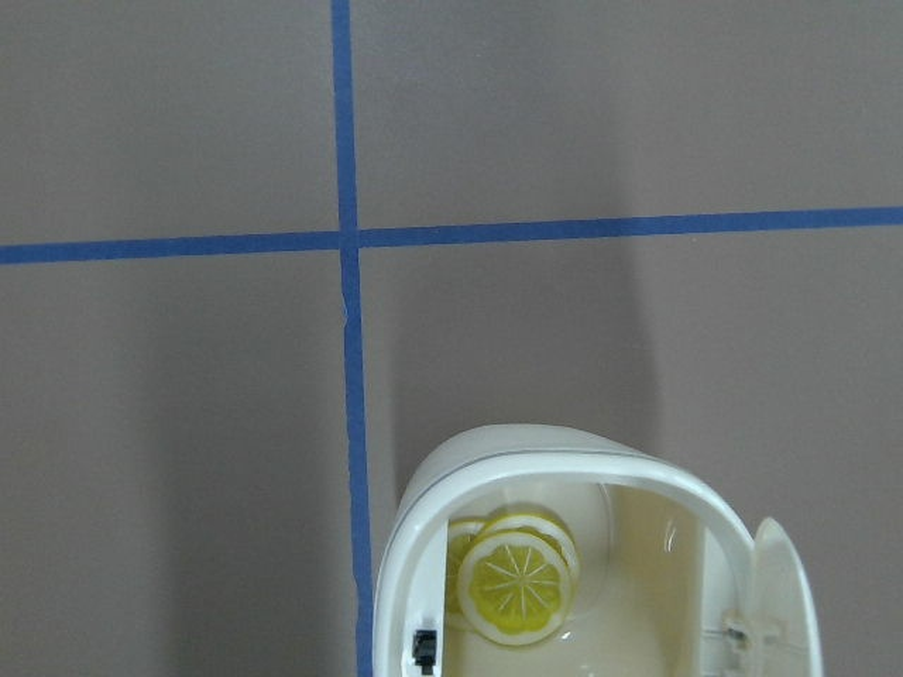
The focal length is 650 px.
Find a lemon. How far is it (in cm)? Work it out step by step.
Pixel: (515, 586)
Opposite edges: (457, 588), (572, 588)
Span in the image = 572 - 457 = 115 px
True span ≈ 5.8 cm
Depth = focal length · true span / span in the image = 650 · 5.8 / 115 = 32.8 cm
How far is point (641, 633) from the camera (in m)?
0.33
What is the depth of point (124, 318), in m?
0.35
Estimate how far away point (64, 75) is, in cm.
34.8
